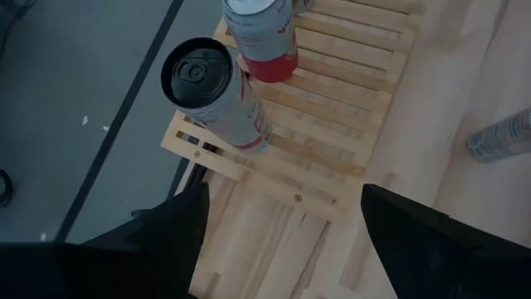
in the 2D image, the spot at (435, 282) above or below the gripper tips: below
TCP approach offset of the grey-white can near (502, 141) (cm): 24
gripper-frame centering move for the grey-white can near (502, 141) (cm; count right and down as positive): (30, 5)
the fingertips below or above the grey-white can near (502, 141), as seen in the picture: below
